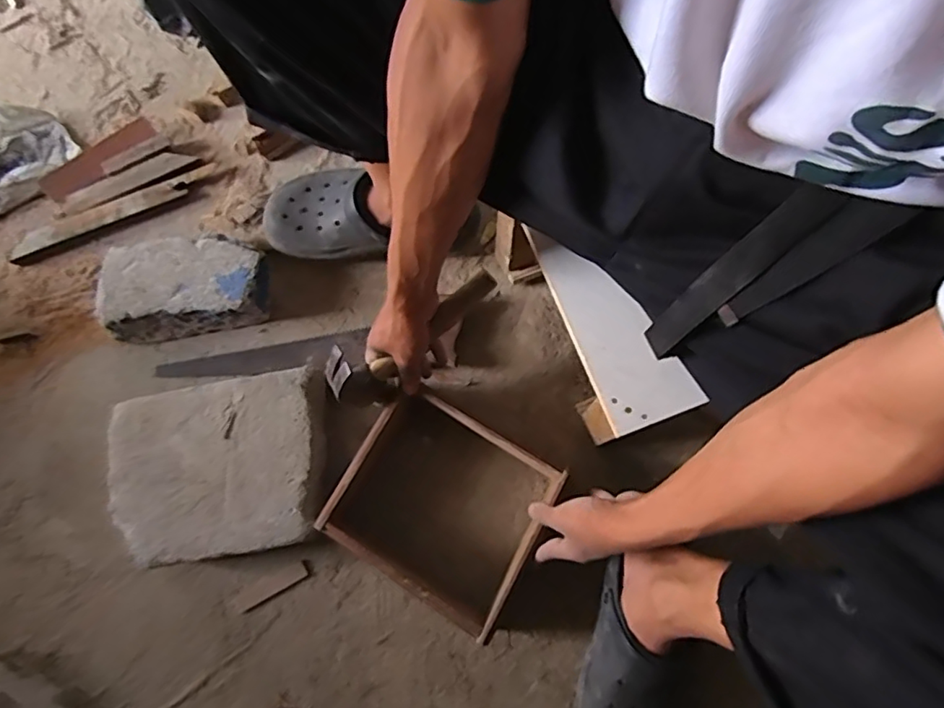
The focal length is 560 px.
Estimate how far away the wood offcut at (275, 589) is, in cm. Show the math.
Endpoints: (232, 608), (308, 565)
Physical size ≈ 10.6 cm
Size in pixels = √((308 − 232)² + (608 − 565)²) = 87 px
Depth = focal length × physical size ÷ size in pixels = 560 × 10.6 ÷ 87 = 68.2 cm
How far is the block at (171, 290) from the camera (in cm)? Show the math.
Endpoints: (95, 302), (267, 275)
Physical size ≈ 23.1 cm
Size in pixels = √((267 − 95)² + (302 − 275)²) = 174 px
Depth = focal length × physical size ÷ size in pixels = 560 × 23.1 ÷ 174 = 74.3 cm
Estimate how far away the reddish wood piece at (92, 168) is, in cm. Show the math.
Endpoints: (45, 195), (153, 126)
Physical size ≈ 18.2 cm
Size in pixels = √((153 − 45)² + (195 − 126)²) = 128 px
Depth = focal length × physical size ÷ size in pixels = 560 × 18.2 ÷ 128 = 79.6 cm
